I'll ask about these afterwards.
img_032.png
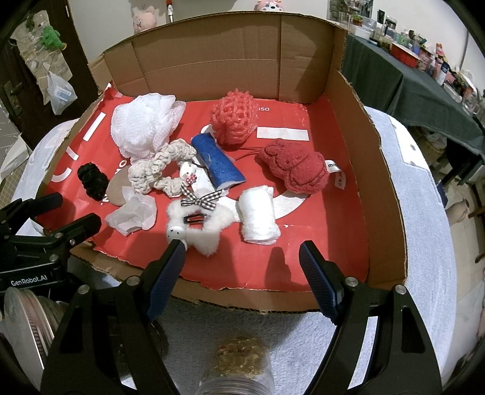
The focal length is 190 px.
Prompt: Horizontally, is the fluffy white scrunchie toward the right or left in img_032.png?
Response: left

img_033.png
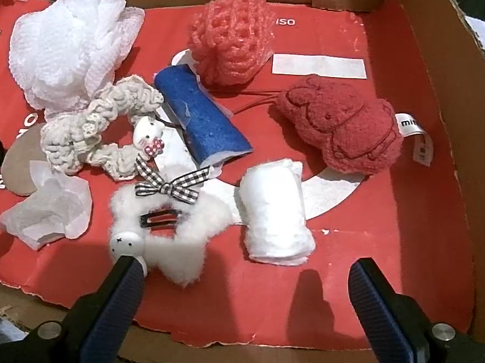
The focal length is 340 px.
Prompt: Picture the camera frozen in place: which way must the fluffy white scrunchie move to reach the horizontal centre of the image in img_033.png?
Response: right

